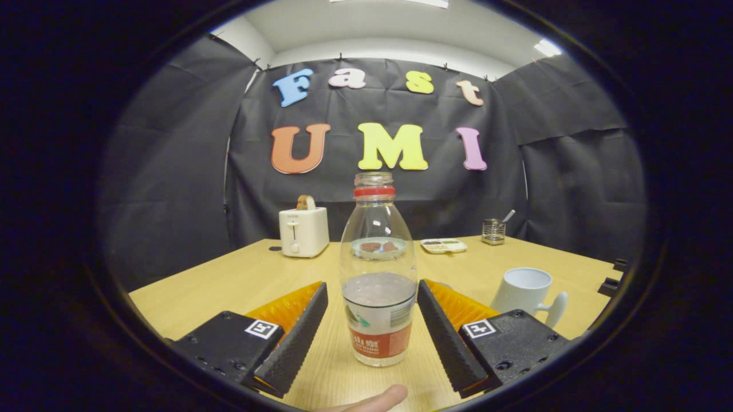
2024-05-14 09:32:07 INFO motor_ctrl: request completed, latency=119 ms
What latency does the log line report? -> The log line reports a latency of 119 ms.
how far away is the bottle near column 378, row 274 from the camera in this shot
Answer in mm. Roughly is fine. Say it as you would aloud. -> One hundred seventeen millimetres
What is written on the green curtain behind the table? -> The curtain is black, not green; its letters read "Fast UMI".
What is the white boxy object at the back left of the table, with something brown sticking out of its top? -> It is a toaster.
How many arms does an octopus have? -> An octopus has eight arms.
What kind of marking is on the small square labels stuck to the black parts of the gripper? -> They carry a black-and-white blocky pattern, like a fiducial marker.
